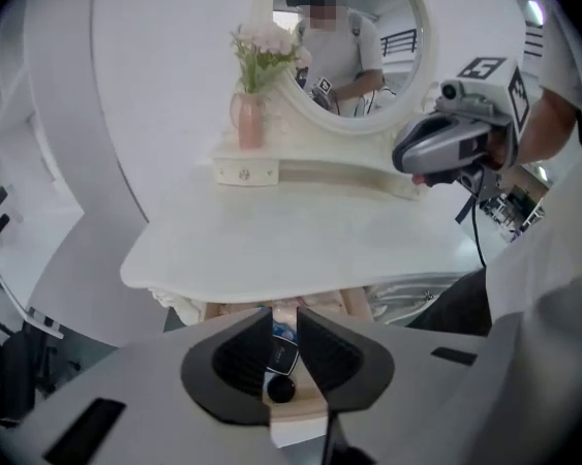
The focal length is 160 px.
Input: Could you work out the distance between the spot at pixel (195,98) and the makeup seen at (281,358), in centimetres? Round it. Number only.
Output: 68
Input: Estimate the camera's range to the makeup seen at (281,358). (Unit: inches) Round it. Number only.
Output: 10
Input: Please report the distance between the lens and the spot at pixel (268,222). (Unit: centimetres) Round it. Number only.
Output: 32
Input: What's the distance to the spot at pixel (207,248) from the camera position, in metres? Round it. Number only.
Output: 0.26
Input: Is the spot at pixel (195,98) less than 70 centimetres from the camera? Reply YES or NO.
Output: YES.
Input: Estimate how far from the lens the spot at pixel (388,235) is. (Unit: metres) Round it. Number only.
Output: 0.34
